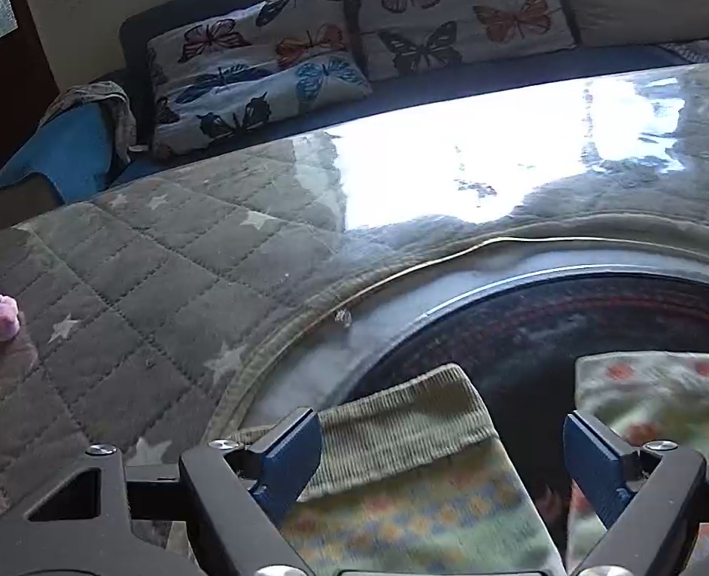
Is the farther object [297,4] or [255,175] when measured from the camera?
[297,4]

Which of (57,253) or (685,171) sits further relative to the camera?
(57,253)

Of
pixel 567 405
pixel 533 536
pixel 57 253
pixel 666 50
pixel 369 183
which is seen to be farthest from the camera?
pixel 666 50

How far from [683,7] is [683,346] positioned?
5.394 feet

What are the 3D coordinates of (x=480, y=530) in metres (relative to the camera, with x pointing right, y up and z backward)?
(0.037, -0.076, -0.159)

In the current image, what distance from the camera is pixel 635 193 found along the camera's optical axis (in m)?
0.271

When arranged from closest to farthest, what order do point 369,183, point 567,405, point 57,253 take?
point 567,405, point 369,183, point 57,253

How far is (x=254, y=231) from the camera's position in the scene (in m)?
0.334

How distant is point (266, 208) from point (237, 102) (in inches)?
44.48

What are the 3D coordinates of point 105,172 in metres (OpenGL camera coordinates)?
(-0.658, 0.292, -1.339)

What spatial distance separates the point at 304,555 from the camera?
0.169 meters

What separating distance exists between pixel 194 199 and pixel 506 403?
27.9 centimetres

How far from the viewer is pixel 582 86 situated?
0.391 meters

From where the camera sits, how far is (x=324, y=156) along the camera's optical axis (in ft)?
1.291

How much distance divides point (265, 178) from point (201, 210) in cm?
5.0

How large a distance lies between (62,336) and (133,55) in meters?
1.550

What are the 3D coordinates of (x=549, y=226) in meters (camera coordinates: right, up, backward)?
(0.098, 0.031, -0.268)

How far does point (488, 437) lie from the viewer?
7.28 inches

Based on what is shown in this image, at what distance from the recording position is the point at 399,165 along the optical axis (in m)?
0.354

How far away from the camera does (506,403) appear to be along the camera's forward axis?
198mm

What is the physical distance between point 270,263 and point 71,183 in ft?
3.606

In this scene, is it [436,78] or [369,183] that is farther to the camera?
[436,78]

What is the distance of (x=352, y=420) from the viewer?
203 millimetres
